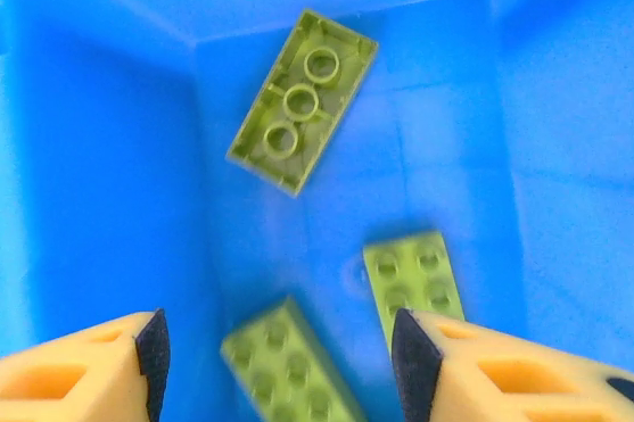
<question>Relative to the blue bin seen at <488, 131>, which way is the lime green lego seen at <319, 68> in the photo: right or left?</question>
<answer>Left</answer>
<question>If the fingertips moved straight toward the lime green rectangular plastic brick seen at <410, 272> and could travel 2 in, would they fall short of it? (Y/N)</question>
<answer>Y</answer>
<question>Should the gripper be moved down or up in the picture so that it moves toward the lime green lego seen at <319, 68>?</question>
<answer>Up</answer>
